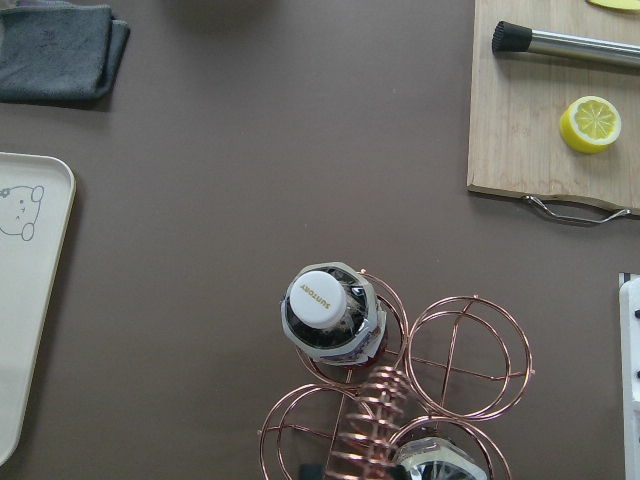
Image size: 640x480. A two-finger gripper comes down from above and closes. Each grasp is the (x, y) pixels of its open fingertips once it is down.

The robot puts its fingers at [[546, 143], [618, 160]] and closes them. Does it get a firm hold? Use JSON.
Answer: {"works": false, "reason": "slips"}

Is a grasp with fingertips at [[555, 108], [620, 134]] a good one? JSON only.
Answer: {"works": true}

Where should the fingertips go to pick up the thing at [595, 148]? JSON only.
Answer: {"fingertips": [[559, 103], [614, 154]]}

